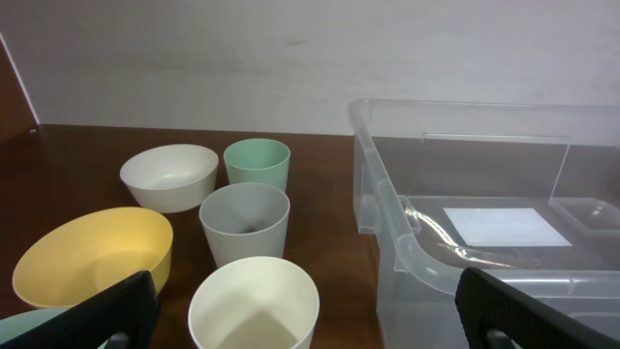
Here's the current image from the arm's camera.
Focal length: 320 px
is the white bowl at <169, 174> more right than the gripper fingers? No.
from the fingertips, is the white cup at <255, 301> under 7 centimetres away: No.
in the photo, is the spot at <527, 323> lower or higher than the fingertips Lower.
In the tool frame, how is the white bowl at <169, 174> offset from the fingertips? 20.5 centimetres to the left, 12.5 centimetres down, 33.5 centimetres forward.
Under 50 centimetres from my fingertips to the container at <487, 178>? Yes.
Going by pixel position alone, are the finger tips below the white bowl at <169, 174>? Yes.
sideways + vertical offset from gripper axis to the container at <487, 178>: 24.0 centimetres to the right, 11.9 centimetres down.
